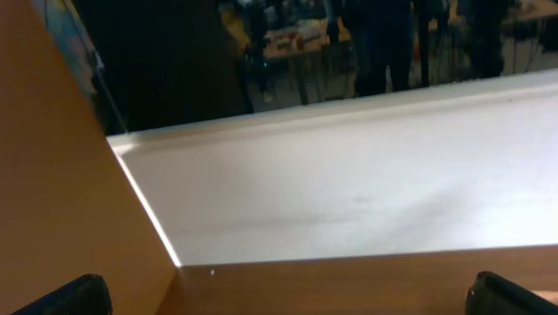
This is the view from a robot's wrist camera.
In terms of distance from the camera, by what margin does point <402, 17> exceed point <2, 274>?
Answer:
approximately 0.148m
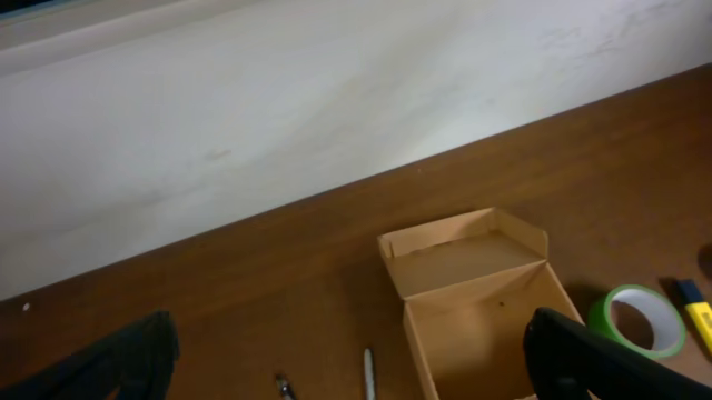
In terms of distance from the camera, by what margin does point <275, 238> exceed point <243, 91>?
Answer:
approximately 0.182m
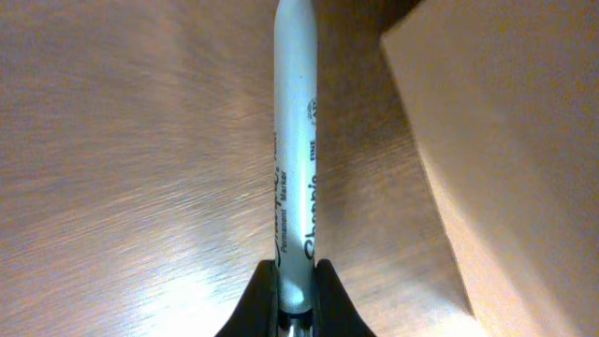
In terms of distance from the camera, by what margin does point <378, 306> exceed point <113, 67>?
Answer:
approximately 0.021m
